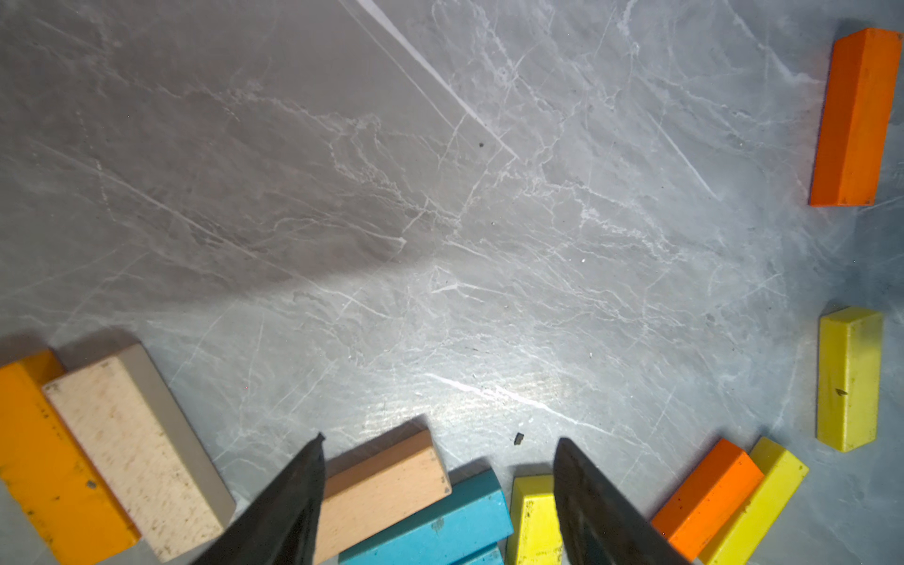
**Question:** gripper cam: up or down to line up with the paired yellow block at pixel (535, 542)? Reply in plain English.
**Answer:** The gripper should go down.

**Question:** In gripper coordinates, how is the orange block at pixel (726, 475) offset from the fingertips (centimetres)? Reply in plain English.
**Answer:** Travel 18.1 centimeters right, 10.8 centimeters down and 6.3 centimeters forward.

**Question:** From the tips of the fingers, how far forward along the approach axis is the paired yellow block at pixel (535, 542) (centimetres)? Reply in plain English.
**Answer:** The paired yellow block at pixel (535, 542): 3.4 centimeters.

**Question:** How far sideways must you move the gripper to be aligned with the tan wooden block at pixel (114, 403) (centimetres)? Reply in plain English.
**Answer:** I'd say 13.3 centimeters left.

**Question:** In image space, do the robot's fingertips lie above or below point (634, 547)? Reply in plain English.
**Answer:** In the image, the robot's fingertips are above point (634, 547).

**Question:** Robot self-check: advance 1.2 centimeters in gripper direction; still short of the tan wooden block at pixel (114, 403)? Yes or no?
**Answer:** yes

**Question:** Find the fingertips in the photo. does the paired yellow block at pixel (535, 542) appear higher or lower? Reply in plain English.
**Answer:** The paired yellow block at pixel (535, 542) is lower in the photo.

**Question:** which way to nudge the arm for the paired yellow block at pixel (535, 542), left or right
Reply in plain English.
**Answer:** My answer: right.

